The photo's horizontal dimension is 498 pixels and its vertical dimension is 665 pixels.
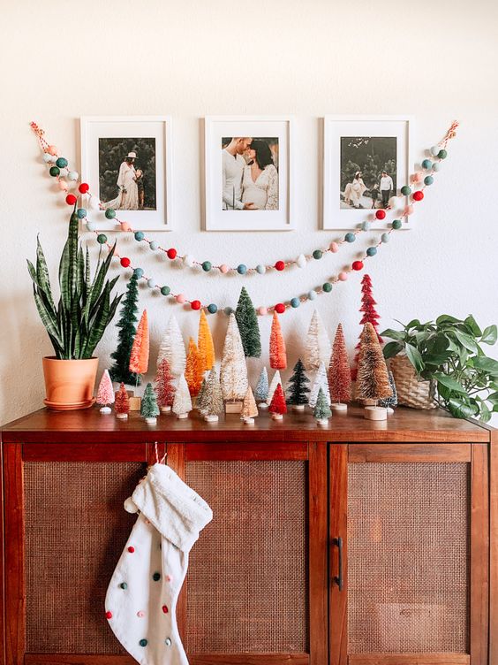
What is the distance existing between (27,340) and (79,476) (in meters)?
0.67

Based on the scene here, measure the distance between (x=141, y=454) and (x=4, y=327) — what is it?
0.84 m

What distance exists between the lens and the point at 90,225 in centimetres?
177

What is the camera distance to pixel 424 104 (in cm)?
179

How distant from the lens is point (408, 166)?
178 cm

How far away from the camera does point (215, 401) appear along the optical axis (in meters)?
1.50

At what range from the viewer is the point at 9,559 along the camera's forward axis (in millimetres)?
1372

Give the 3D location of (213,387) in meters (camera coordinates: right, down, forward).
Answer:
(-0.11, 0.17, 1.51)

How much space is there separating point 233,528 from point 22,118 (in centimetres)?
161

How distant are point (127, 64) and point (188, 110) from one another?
0.28 m

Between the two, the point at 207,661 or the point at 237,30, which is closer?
the point at 207,661

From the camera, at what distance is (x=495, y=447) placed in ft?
4.42

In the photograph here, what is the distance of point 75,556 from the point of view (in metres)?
1.39

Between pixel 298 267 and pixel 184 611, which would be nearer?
pixel 184 611

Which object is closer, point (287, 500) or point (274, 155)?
point (287, 500)

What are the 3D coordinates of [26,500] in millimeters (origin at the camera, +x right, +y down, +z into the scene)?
(-628, 474, 1384)

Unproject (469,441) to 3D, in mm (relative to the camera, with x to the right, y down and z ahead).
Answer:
(612, 303, 1358)

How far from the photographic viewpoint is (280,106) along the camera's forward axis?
1790 mm

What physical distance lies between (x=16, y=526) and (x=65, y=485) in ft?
0.58

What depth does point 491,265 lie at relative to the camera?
5.95 feet

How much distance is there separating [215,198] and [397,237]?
69 cm
